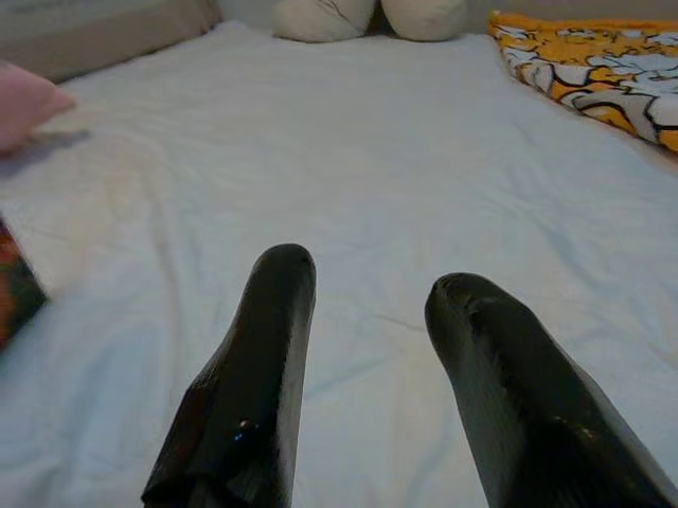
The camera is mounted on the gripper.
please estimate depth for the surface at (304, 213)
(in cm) roughly 41 centimeters
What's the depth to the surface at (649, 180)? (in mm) roughly 454 millimeters
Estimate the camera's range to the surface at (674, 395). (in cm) roughly 25 centimeters
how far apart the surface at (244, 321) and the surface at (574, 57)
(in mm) roughly 970 millimeters
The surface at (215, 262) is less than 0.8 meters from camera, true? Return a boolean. true
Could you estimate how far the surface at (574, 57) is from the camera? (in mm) roughly 824 millimeters
